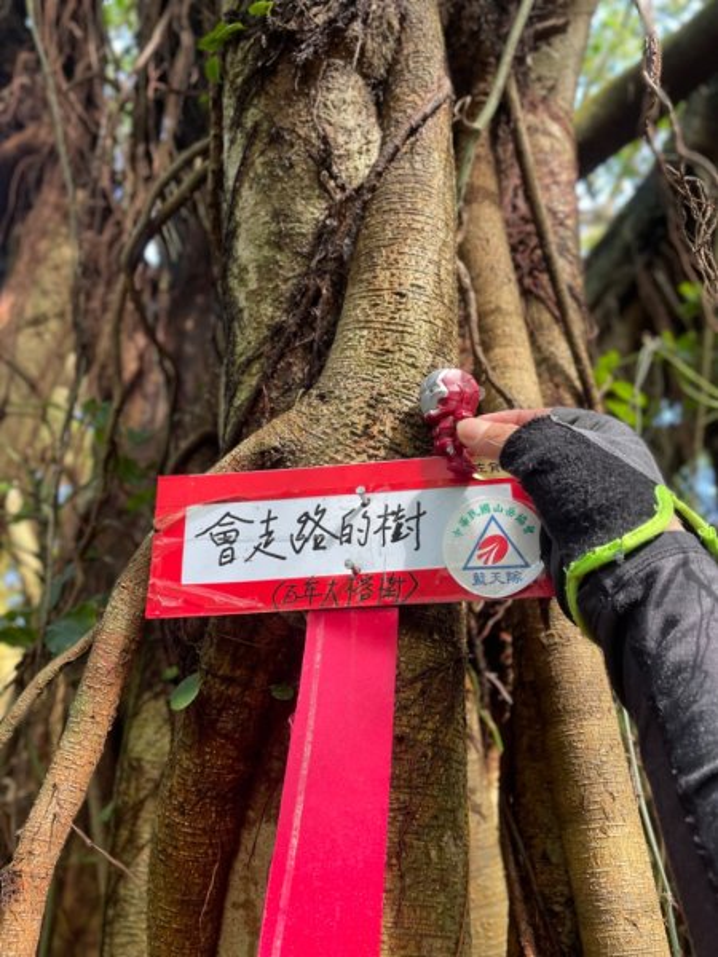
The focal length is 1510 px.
max dimension of the red plastic sign located at (x=339, y=541)	0.22 m
width across the round badge	0.06 m
width (the red ribbon streamer)	0.05 m
the red plastic sign located at (x=339, y=541) camera depth	0.85 m
